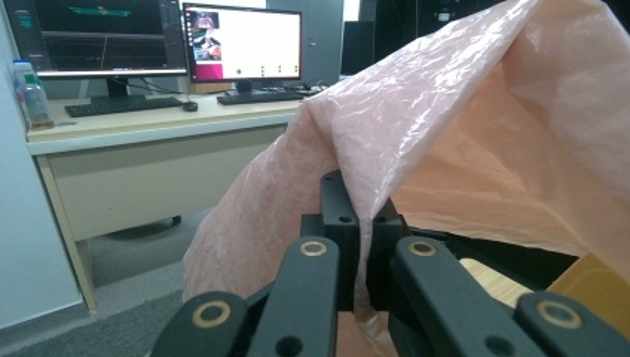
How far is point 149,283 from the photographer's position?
142.9 centimetres

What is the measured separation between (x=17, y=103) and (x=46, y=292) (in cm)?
67.1

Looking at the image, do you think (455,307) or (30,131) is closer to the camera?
(455,307)

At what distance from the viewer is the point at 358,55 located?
2.103 metres

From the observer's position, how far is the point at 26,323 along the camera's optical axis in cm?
114.7

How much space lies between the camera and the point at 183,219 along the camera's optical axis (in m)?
1.928

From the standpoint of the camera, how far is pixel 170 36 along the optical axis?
1.433 m

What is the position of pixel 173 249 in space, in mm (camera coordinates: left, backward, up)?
(738, -1666, -370)

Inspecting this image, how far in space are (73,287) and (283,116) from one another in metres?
1.063

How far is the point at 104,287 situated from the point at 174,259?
30.4 cm

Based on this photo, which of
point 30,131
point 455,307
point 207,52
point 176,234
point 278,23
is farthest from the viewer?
point 176,234

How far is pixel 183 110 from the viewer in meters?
1.370

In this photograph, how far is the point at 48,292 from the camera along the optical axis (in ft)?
3.797

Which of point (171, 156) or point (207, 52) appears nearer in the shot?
point (171, 156)

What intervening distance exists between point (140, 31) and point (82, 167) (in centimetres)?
64.7

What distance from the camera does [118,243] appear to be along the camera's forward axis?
5.545ft

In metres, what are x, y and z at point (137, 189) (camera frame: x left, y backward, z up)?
(0.689, -1.241, -0.045)
